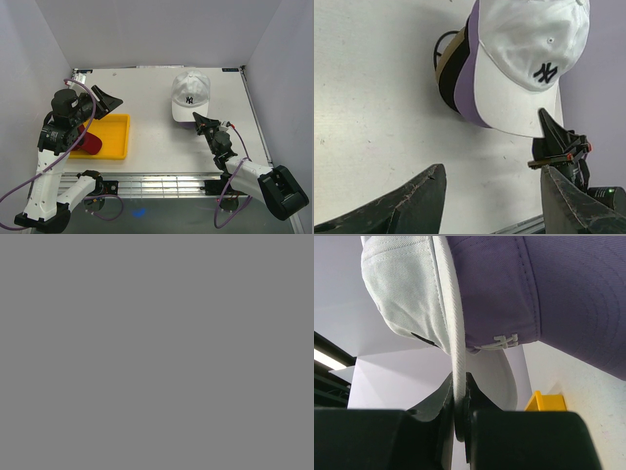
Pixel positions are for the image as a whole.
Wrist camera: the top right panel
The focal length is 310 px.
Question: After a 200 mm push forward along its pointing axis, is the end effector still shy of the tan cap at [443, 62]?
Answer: yes

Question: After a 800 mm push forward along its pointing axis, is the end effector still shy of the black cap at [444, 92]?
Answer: no

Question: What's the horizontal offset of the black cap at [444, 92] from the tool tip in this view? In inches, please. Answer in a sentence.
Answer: The lateral shift required before the jaws line up with the black cap at [444, 92] is 4.1 in left.

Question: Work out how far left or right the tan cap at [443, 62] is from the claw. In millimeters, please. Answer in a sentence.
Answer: Relative to the jaws, the side-to-side position of the tan cap at [443, 62] is 102 mm left.

